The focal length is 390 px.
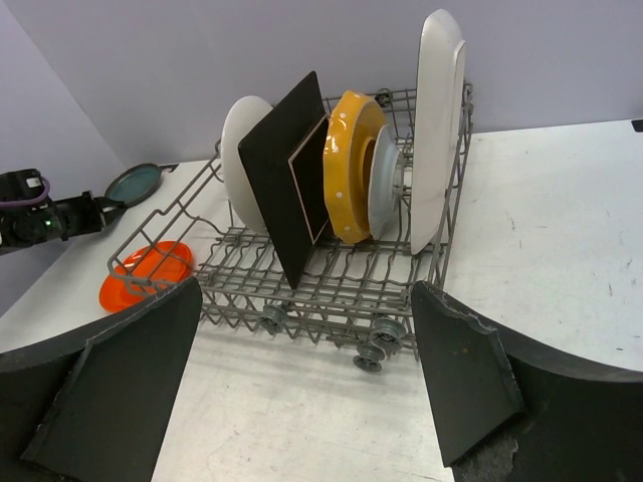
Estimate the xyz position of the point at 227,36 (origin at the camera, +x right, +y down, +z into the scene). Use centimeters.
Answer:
(-16.5, -36.7, 68.2)

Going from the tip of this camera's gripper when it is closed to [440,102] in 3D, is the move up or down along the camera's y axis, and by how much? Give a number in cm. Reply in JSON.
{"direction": "up", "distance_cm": 15.2}

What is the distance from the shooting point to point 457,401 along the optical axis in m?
0.101

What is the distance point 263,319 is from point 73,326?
1.296 feet

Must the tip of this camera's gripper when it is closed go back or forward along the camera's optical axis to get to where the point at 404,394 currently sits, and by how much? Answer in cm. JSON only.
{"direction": "forward", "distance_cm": 23.6}

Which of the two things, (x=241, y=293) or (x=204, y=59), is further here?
(x=204, y=59)

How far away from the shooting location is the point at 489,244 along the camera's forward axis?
488mm

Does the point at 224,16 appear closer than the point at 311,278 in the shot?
No

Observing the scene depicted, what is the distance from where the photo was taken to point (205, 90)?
77.4 centimetres

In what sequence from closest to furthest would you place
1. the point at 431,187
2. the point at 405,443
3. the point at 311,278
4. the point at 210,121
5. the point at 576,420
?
the point at 576,420 → the point at 405,443 → the point at 431,187 → the point at 311,278 → the point at 210,121

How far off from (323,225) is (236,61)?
0.399 metres

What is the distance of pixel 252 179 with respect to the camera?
395mm

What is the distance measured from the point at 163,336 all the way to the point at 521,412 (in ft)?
0.305

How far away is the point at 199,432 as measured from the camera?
16.59 inches

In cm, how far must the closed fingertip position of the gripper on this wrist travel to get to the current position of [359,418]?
28.0

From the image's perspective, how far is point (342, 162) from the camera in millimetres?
428

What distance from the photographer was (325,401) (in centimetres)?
40.4

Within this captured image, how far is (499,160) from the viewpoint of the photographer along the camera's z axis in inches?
23.61

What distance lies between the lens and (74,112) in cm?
86.3

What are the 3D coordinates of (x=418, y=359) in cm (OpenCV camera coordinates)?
(9.9, 11.7, 40.5)

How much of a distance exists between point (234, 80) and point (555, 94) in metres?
0.548

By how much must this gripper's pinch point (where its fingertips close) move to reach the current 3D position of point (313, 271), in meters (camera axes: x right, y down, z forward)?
(-0.004, 0.017, 0.388)

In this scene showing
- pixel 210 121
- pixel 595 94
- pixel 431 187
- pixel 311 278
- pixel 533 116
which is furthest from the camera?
pixel 210 121

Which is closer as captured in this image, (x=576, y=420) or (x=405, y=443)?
(x=576, y=420)

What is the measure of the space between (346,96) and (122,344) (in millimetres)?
421

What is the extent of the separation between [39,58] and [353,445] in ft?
3.081

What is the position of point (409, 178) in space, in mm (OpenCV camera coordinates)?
(139, -109, 623)
